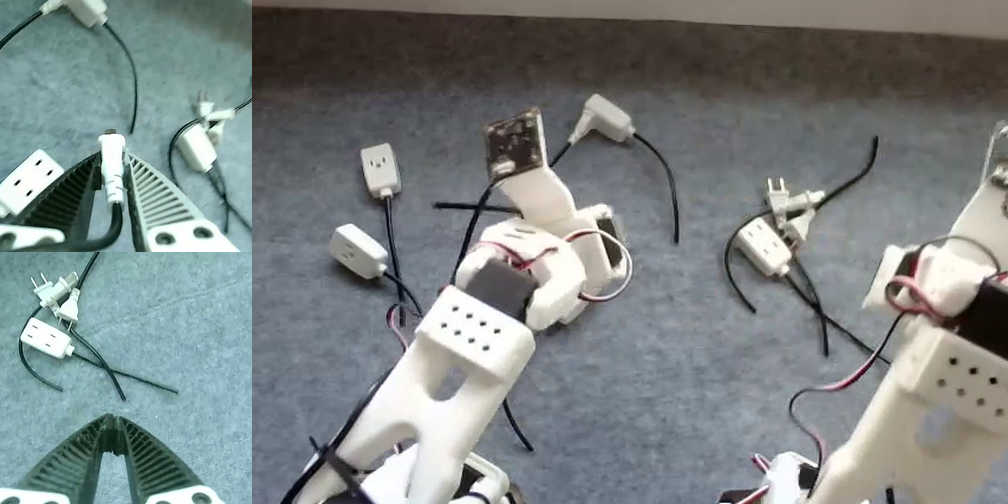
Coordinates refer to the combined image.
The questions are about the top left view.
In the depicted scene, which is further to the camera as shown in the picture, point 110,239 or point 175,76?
point 175,76

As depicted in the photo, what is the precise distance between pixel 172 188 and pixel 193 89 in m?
0.235

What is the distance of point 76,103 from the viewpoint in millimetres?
231

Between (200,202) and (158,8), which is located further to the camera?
(158,8)

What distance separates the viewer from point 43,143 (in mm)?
210

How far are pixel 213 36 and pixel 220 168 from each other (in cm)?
19.4

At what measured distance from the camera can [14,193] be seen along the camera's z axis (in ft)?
0.572

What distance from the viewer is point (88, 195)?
10.2 centimetres

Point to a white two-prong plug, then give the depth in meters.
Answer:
(111, 168), 0.116 meters

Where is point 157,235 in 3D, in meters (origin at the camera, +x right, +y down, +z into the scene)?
(0.010, 0.034, 0.074)

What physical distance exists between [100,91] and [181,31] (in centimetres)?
15.9

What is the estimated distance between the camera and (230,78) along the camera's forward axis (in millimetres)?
351

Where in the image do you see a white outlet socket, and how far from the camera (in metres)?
(27,181), 0.180 metres

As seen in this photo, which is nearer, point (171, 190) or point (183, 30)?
point (171, 190)

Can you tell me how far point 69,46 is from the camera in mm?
242

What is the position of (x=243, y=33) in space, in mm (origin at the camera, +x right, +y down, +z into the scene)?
(191, -150, 392)

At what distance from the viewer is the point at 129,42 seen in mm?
281

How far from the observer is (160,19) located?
313 millimetres

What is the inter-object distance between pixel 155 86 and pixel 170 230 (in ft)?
0.734
